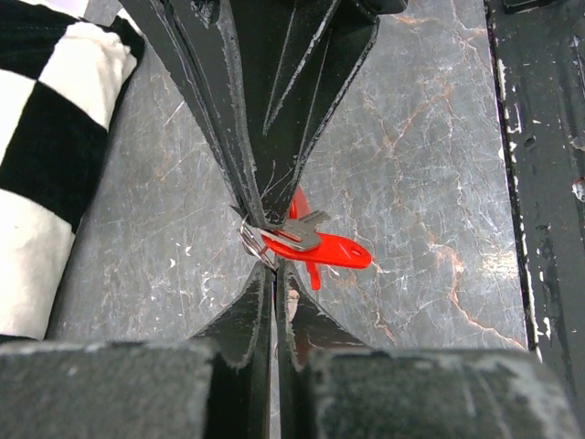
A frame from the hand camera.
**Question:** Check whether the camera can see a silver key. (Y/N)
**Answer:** Y

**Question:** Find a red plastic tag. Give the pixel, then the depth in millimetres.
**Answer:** [327, 250], 154 millimeters

